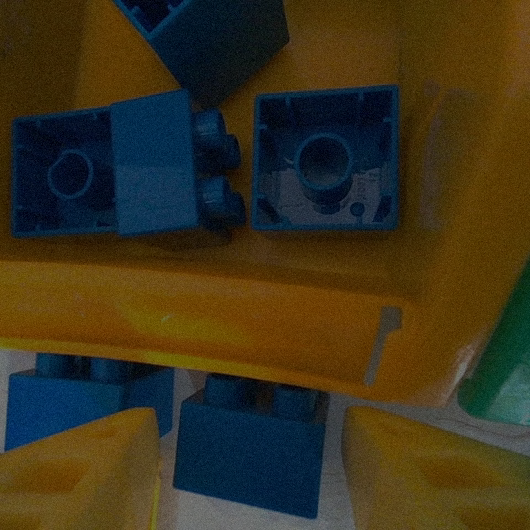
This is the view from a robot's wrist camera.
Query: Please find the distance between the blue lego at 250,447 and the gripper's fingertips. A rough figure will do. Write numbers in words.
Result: Four millimetres
